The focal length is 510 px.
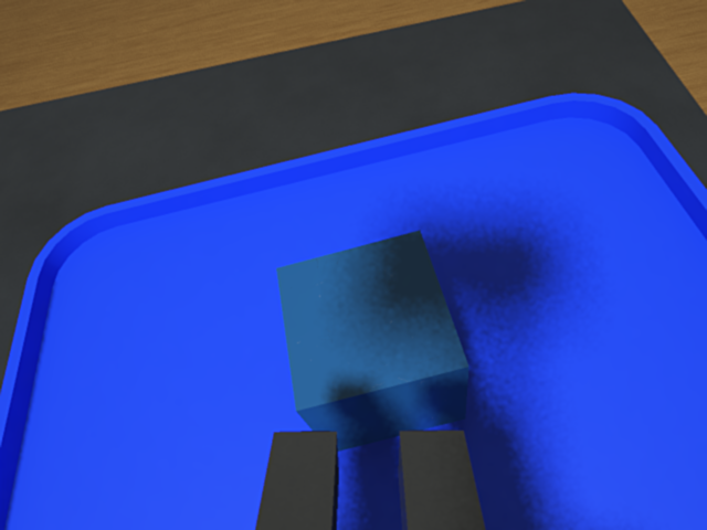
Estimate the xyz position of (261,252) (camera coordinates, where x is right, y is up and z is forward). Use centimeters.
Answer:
(-4.0, 0.5, 22.0)

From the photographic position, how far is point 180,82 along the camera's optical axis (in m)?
0.305

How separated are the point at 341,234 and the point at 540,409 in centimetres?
10.4

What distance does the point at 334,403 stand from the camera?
0.433 ft

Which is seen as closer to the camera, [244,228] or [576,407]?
[576,407]

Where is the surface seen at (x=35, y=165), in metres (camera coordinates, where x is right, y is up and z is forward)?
(-0.178, 0.056, 0.284)

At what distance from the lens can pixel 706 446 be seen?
0.499ft

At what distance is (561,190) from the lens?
0.212m

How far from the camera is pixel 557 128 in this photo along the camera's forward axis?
0.231m

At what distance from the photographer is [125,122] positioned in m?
0.292

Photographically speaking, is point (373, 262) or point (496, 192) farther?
point (496, 192)

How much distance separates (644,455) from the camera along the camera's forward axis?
6.04 inches

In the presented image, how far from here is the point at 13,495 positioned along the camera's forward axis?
0.179m

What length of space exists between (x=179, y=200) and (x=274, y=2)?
7.045ft

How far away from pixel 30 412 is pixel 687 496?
0.226 m

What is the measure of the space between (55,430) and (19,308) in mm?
70

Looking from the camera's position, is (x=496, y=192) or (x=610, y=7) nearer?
(x=496, y=192)
